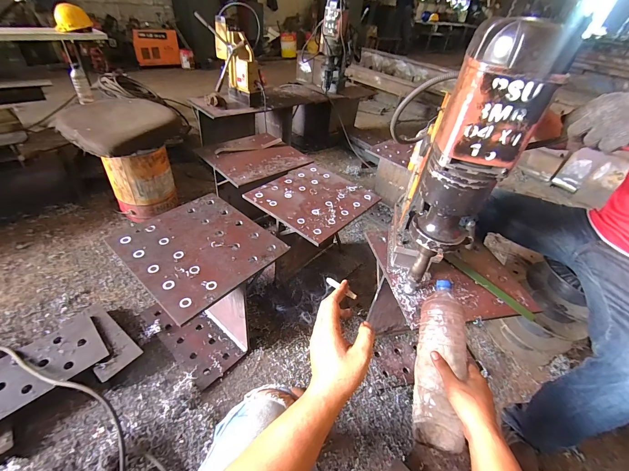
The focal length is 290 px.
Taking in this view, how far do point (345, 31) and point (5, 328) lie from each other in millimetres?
2567

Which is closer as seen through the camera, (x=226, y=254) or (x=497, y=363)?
(x=226, y=254)

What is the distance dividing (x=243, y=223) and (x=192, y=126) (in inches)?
77.62

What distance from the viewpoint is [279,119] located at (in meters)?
2.223

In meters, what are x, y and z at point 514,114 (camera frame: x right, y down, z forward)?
(0.326, -0.197, 0.473)

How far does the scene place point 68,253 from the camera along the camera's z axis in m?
1.330

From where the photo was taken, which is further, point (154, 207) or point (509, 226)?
point (154, 207)

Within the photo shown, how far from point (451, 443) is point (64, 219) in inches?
75.84

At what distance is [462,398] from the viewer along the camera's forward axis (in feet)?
1.590

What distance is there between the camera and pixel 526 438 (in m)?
0.776

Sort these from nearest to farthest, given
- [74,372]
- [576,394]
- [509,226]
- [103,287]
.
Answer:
[576,394]
[74,372]
[509,226]
[103,287]

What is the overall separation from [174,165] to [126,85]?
26.34 inches

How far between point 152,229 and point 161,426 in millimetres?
591

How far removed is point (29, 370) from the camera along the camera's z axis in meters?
0.857

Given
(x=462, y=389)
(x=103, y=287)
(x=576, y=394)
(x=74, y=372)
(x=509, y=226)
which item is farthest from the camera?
(x=103, y=287)

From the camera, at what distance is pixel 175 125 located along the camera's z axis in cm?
135.9

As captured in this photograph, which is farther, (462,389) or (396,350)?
(396,350)

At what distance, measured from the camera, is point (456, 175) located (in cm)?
56.3

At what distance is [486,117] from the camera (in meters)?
0.486

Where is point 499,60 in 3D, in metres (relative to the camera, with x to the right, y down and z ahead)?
(0.289, -0.274, 0.454)

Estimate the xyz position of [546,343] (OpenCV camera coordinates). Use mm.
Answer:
(842, 394, 1055)

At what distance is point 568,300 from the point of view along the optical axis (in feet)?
3.059

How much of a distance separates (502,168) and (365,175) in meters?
1.722
